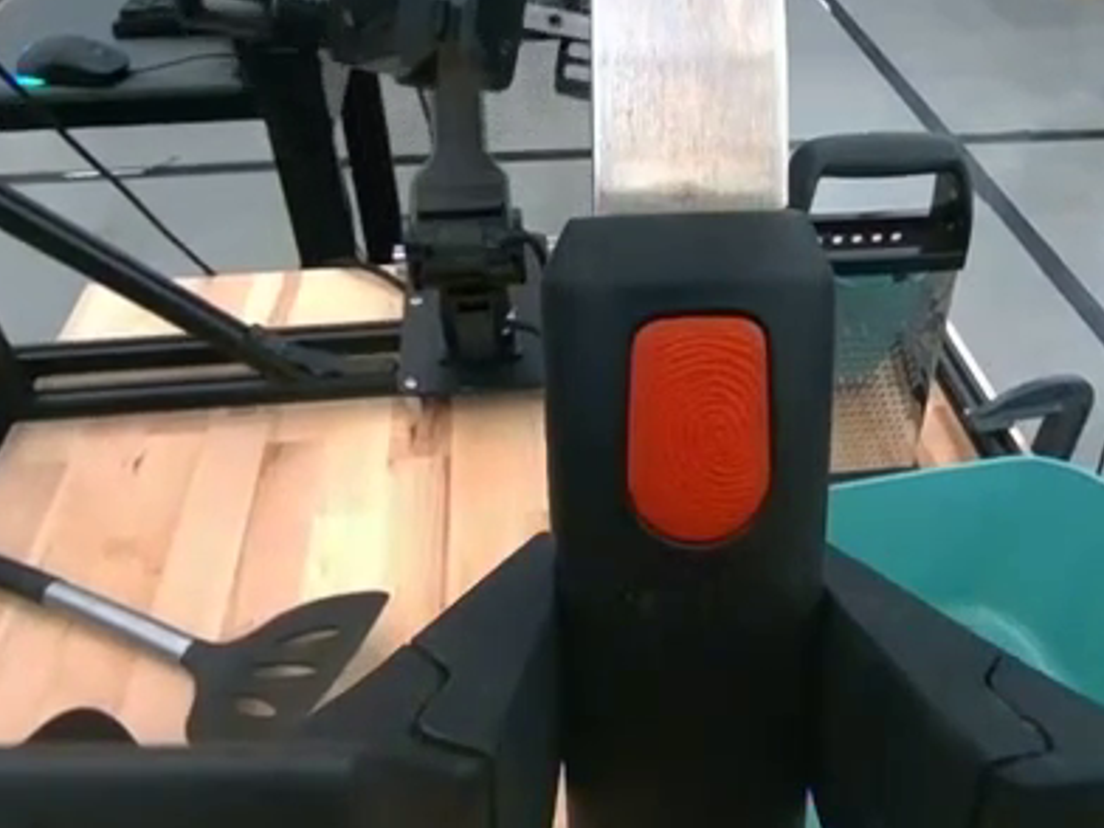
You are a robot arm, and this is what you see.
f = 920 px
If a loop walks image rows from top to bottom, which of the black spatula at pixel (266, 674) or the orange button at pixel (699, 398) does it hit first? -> The orange button
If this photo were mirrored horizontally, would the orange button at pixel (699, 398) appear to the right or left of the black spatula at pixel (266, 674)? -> Left
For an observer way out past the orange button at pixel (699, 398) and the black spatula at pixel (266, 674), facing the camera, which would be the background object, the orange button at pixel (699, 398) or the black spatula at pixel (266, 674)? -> The orange button
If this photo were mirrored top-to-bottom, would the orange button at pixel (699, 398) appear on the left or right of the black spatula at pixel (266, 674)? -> Right
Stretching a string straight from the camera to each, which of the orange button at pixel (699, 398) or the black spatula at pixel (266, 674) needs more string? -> The black spatula
